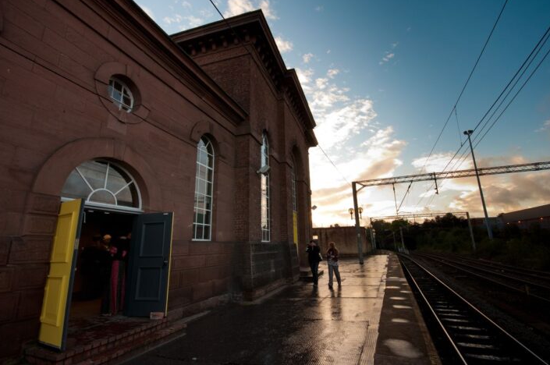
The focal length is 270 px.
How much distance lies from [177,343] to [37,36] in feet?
19.6

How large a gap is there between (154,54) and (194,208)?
4.41 metres

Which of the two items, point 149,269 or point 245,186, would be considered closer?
point 149,269

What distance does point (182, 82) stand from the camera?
8134 millimetres

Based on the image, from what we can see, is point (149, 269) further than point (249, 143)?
No

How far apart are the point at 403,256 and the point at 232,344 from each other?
37.5 meters

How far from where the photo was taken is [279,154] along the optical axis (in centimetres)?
1479

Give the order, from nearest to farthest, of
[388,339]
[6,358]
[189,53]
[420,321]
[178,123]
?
1. [6,358]
2. [388,339]
3. [420,321]
4. [178,123]
5. [189,53]

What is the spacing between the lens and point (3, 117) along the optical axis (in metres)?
4.11

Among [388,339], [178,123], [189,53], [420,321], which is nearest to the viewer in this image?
[388,339]

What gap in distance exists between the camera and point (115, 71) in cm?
603

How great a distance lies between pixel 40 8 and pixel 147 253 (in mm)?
5036

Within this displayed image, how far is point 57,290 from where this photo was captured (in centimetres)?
420

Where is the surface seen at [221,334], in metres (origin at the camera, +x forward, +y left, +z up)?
(5.67, 1.09, -3.15)

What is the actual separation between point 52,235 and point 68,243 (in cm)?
47

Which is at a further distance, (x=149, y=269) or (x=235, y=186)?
(x=235, y=186)

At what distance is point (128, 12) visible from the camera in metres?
6.21

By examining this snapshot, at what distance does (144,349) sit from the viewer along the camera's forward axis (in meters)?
4.94

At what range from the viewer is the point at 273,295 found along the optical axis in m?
10.0

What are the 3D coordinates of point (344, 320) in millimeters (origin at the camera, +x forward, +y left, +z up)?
(6326, -1619, -3203)

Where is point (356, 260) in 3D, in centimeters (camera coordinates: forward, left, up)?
(2804, -842, -811)

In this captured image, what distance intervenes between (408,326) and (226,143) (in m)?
7.81

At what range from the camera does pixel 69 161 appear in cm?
484
